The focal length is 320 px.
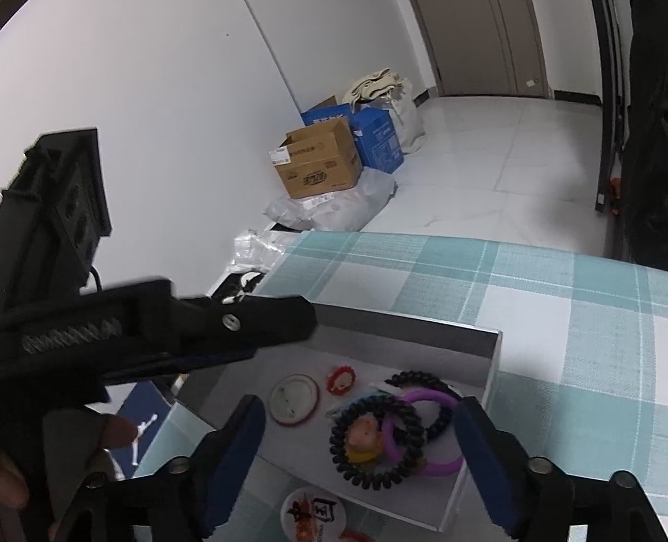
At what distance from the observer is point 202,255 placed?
3.331 ft

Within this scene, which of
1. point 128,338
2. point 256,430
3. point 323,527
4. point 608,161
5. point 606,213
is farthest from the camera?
point 606,213

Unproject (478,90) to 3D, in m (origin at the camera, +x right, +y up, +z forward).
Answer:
(1.020, 1.398, 1.929)

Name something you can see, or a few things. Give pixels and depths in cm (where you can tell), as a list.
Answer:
- round red-rimmed badge [294,398]: 21.8 cm
- round printed badge [312,515]: 14.5 cm
- shallow grey box [404,341]: 18.0 cm
- small doll charm [365,436]: 15.5 cm
- purple ring [435,433]

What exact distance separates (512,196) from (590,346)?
97.3cm

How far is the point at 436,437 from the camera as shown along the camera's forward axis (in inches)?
6.31

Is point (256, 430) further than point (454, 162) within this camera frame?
No

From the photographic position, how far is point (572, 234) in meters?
0.745

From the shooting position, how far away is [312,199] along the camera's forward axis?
1129 millimetres

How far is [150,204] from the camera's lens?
84.3 cm

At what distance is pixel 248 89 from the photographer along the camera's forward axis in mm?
1020

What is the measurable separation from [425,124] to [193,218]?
1.428m

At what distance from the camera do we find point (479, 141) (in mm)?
1351

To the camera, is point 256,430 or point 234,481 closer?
point 234,481

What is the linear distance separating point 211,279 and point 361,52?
144.0 cm

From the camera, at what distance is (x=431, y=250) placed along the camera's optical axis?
0.287 m

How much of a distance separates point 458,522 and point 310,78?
1522 millimetres

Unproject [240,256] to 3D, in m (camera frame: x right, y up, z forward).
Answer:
(-0.324, 0.058, 1.080)
